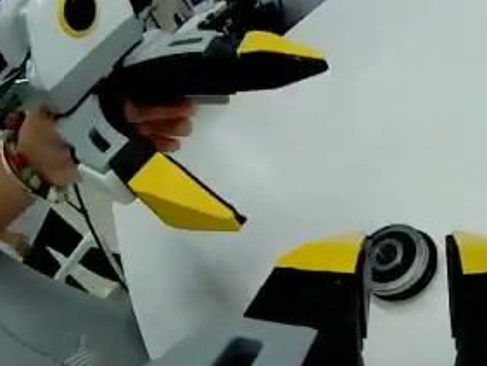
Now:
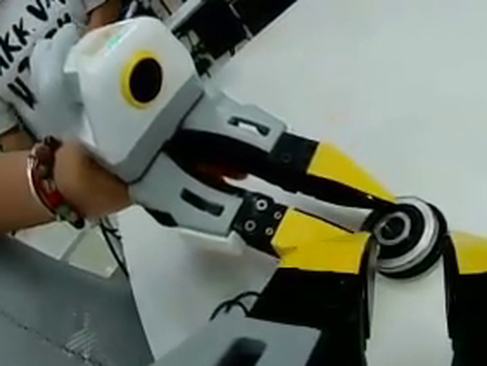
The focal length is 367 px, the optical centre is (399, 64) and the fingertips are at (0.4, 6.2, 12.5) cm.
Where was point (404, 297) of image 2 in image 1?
[398, 319]
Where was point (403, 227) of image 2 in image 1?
[395, 253]
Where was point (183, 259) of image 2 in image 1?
[186, 282]
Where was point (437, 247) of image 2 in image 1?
[429, 272]
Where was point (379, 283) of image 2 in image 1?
[373, 304]
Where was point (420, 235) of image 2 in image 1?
[412, 261]
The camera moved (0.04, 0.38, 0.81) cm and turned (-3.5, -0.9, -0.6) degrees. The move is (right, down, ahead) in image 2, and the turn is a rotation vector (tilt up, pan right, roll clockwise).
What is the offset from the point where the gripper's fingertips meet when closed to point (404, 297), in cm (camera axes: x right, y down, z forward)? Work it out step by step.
Match in image 1: (398, 319)
Lens distortion: too large to triangulate
Depth ≈ 14.9 cm
Right of the camera ≈ 0.3 cm
Down from the camera ≈ 11.1 cm
From the fingertips = (right, down, depth) - fingertips = (0.3, 11.1, 14.9) - (0.4, 6.2, 12.5) = (-0.1, 4.9, 2.4) cm
Would the fingertips close on that exact spot? no
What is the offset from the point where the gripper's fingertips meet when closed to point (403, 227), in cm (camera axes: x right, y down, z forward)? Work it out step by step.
Match in image 1: (395, 253)
Lens distortion: too large to triangulate
Depth ≈ 16.4 cm
Right of the camera ≈ 0.2 cm
Down from the camera ≈ 7.8 cm
From the fingertips = (right, down, depth) - fingertips = (0.2, 7.8, 16.4) - (0.4, 6.2, 12.5) = (-0.2, 1.6, 3.9) cm
Would the fingertips close on that exact spot? no
